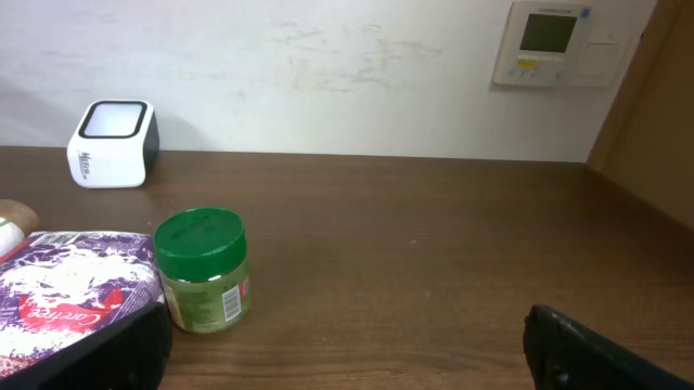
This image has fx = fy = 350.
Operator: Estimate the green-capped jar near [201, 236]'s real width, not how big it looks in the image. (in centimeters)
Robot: Around 6.1 cm, I'd say.
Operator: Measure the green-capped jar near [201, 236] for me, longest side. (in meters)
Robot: Probably 0.099 m.
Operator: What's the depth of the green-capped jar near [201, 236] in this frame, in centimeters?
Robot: Close to 26.5 cm.
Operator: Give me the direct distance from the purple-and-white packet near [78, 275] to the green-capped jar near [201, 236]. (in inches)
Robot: Roughly 3.5 in.
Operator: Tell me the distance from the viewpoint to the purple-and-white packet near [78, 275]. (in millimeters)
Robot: Close to 250 mm.
